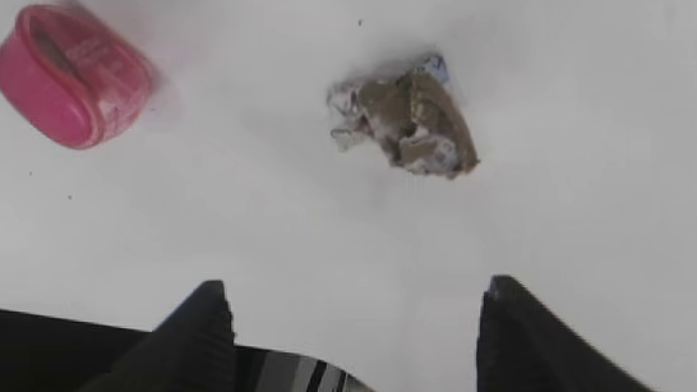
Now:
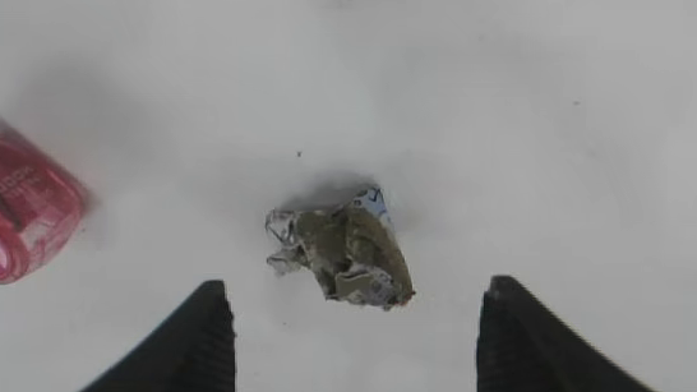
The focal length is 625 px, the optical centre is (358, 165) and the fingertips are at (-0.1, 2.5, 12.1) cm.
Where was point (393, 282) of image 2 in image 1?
[458, 150]
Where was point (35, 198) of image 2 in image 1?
[105, 72]
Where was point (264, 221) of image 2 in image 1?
[326, 96]
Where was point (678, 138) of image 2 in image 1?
out of view
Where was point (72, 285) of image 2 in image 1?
[145, 164]
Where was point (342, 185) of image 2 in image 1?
[405, 54]
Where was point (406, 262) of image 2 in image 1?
[469, 131]
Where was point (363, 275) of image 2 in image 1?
[427, 140]
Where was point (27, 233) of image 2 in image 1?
[102, 102]
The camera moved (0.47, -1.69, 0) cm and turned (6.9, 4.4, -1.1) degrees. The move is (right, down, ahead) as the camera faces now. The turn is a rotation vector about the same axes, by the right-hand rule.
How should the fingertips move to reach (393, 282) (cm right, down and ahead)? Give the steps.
Same point in image 1: (458, 150)
Lens distortion: small
Without the rotation = (458, 150) rotated by (-6.9, -4.4, 1.1) degrees = (409, 227)
Shift in y = 227 - 282 = -55 px
Pixels from centre = 227 - 165 = 62 px
Depth = (focal length * move down - pixels from centre * move ahead) / shift = (625 * (-1.69) - 62 * 0) / (-55) = (-1056.25 - 0) / (-55) = -1056.25 / (-55) = 19.2 cm
Right of the camera = (x - centre x) * depth / focal length = (393 - 358) * 19.2 / 625 = 1.1 cm
Down from the camera = (y - centre y) * depth / focal length = (282 - 165) * 19.2 / 625 = 3.6 cm
Offset = (right, down, depth) - fingertips = (1.1, 3.6, 19.2) - (-0.1, 2.5, 12.1) = (1.2, 1.1, 7.1) cm
Between the fingers? no
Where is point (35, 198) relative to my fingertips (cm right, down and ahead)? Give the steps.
Same point in image 1: (105, 72)
Lens distortion: small
Without the rotation = (105, 72) rotated by (-6.9, -4.4, 1.1) degrees = (52, 141)
Shift in y = 141 - 198 = -57 px
Pixels from centre = 141 - 165 = -24 px
Depth = (focal length * move down - pixels from centre * move ahead) / shift = (625 * (-1.69) - (-24) * 0) / (-57) = (-1056.25 - 0) / (-57) = -1056.25 / (-57) = 18.5 cm
Right of the camera = (x - centre x) * depth / focal length = (35 - 358) * 18.5 / 625 = -9.6 cm
Down from the camera = (y - centre y) * depth / focal length = (198 - 165) * 18.5 / 625 = 1.0 cm
Offset = (right, down, depth) - fingertips = (-9.6, 1.0, 18.5) - (-0.1, 2.5, 12.1) = (-9.5, -1.5, 6.4) cm
Between the fingers? no
